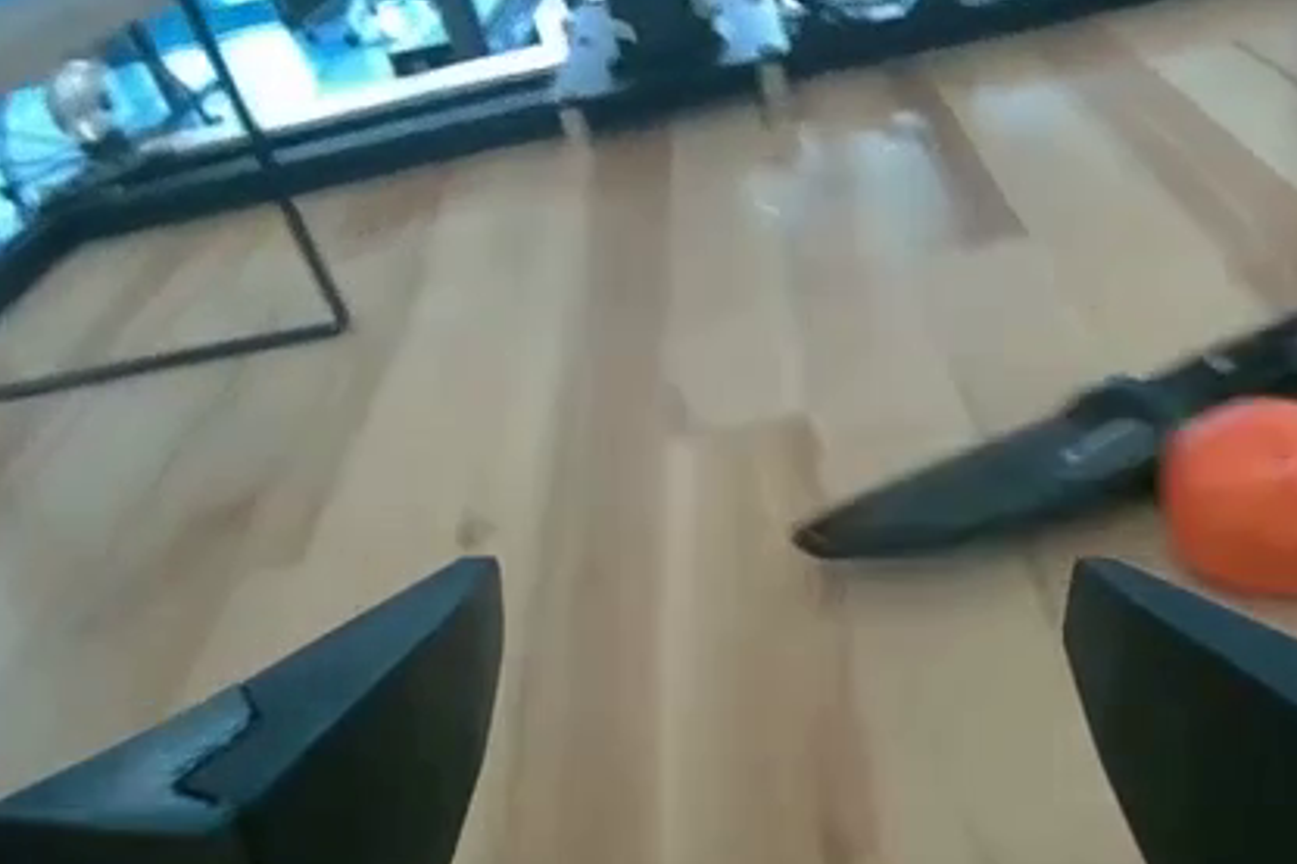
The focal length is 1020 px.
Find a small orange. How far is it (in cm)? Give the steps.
Location: (1270, 466)
Edge pixels: (1270, 400), (1270, 594)
Span in the image = 594 - 400 = 194 px
Physical span ≈ 4.1 cm
Depth = focal length × physical span / span in the image = 1020 × 4.1 / 194 = 21.6 cm
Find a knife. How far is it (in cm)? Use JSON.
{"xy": [1061, 466], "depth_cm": 24.0}
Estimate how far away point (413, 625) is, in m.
0.086
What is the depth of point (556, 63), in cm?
60.8
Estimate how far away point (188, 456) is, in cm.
36.1
